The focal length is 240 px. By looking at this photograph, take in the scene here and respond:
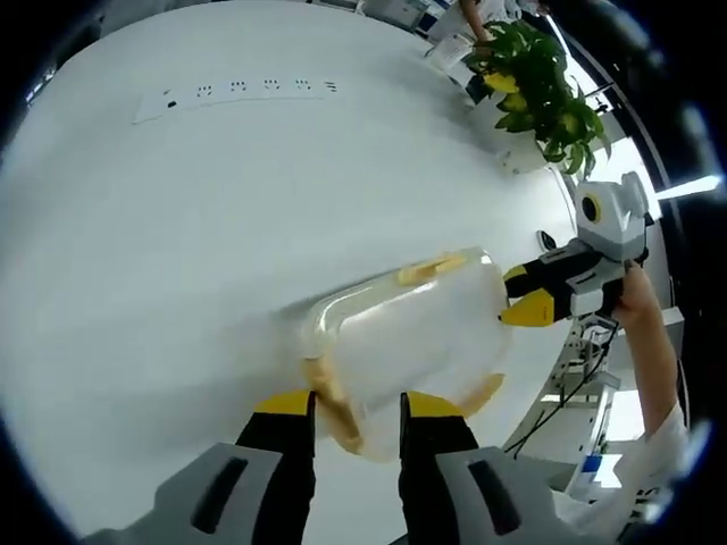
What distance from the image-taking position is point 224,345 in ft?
0.499

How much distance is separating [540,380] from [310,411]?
49.9cm

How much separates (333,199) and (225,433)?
0.731 feet

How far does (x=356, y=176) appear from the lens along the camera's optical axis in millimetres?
234

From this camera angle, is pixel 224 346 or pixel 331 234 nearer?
pixel 224 346

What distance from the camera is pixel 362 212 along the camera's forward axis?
0.228 meters

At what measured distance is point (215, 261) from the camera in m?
0.159

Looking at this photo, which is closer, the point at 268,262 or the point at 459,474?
the point at 459,474

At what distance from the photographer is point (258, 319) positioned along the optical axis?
0.168 metres

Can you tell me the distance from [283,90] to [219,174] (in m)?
0.152

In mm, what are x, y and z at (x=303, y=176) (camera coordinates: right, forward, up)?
(-51, 206, 99)

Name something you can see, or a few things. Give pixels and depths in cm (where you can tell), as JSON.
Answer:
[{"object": "socket strip", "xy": [234, 93], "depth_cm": 18.5}, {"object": "clear plastic container", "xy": [409, 329]}, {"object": "potted plant", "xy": [535, 86]}, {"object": "white table", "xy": [172, 227], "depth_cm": 14.5}]

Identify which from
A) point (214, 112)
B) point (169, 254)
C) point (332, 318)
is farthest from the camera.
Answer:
point (214, 112)

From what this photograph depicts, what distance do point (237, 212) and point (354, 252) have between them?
108 mm

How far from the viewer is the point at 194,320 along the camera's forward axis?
0.145 metres

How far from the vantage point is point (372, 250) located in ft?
0.737

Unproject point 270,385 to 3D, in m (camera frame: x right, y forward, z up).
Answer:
(-0.066, 0.161, -0.078)

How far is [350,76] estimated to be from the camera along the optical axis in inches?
10.80
